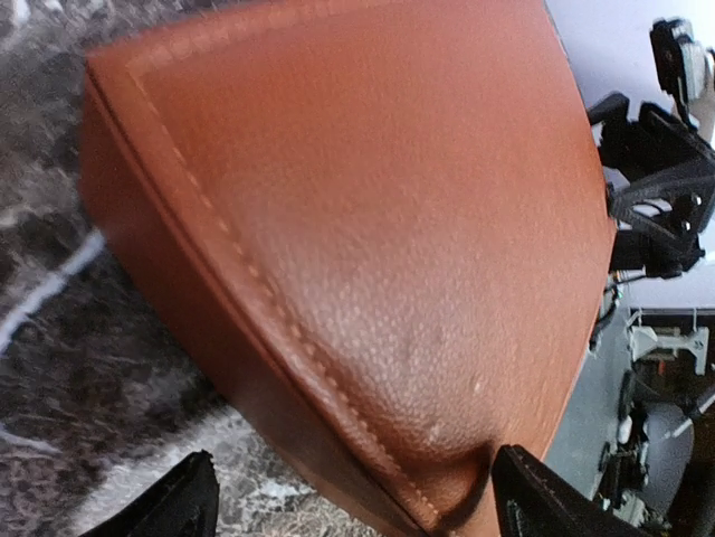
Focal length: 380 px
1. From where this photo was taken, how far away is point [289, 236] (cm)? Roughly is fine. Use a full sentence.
The range from the camera to point [289, 236] is 6 cm.
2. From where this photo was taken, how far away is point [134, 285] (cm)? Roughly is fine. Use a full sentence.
The range from the camera to point [134, 285] is 12 cm.
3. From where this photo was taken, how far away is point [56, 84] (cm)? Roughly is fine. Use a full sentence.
The range from the camera to point [56, 84] is 10 cm.
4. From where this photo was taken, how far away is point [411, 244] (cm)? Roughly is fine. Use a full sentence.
The range from the camera to point [411, 244] is 8 cm.
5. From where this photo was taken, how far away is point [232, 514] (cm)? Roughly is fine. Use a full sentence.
The range from the camera to point [232, 514] is 13 cm.
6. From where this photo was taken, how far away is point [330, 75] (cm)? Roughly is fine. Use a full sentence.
The range from the camera to point [330, 75] is 7 cm.
